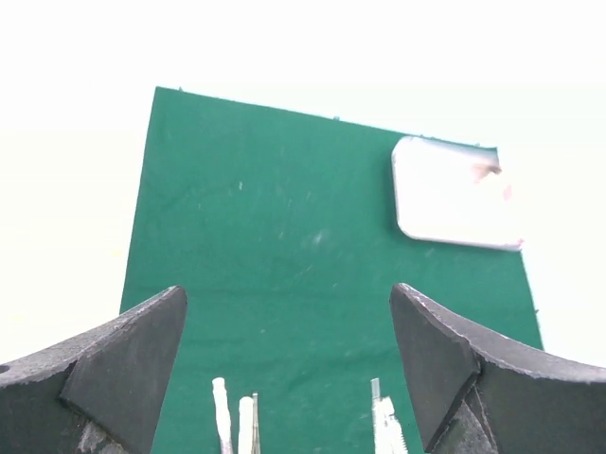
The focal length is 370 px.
- Let me know the depth of the spot at pixel [367, 169]. (in cm) A rough figure will do.
- It's 59 cm away.
- What's the additional depth of the spot at pixel [490, 317] compared with the spot at pixel [311, 343] (cm)? A rough figure will do.
- 10 cm, approximately.
- Who's closer to the camera, the spot at pixel [44, 364] or the spot at pixel [22, 94]?
- The spot at pixel [44, 364].
- The spot at pixel [311, 343] from the spot at pixel [108, 156], distance (cm)? A rough figure will do.
- About 35 cm.
- How far away does the spot at pixel [108, 156] sit from the point where this was shot (cm)? A rough figure will do.
- The depth is 47 cm.
- If I drew a straight line from the spot at pixel [490, 317] to the spot at pixel [367, 169], how long would it be (cm)? A rough figure will do.
- I get 30 cm.
- Is the spot at pixel [67, 237] less than 53 cm from the camera? Answer yes or no.
- yes
